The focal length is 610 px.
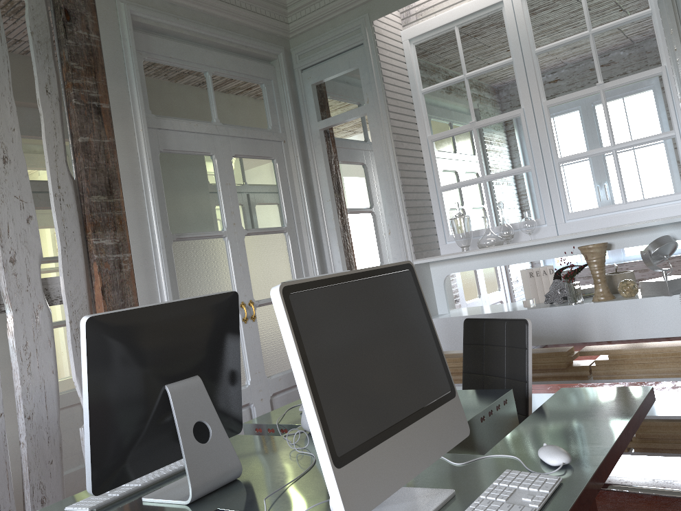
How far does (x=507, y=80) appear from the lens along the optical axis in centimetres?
350

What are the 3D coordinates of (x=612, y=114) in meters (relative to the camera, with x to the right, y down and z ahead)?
(1.44, -0.75, 3.19)

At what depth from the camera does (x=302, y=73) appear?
12.9 ft

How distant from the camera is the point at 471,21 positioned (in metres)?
3.60

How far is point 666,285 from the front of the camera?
279 cm

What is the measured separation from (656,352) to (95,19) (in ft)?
10.00

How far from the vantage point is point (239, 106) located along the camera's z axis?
11.8ft

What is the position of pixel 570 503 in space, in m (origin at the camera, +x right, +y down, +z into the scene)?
(0.42, 0.45, 1.14)

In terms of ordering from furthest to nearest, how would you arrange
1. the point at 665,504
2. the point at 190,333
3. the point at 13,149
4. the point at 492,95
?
the point at 492,95 > the point at 665,504 > the point at 13,149 > the point at 190,333

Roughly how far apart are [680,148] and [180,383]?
268 centimetres

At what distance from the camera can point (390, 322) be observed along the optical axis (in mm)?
1304

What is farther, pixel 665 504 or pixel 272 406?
pixel 272 406

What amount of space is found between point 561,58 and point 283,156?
1727 millimetres

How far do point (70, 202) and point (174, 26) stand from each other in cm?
117

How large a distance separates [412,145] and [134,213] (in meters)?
1.75

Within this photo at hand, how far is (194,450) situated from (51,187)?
1.57 meters

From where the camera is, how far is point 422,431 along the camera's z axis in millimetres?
1264

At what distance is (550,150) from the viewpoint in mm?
3377

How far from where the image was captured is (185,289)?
10.1ft

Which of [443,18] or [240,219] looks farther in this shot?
[443,18]

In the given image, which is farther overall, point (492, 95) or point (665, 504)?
point (492, 95)

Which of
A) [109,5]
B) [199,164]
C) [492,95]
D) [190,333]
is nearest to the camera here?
[190,333]

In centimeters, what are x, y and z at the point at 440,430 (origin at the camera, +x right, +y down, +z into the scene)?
(21, 37, 131)
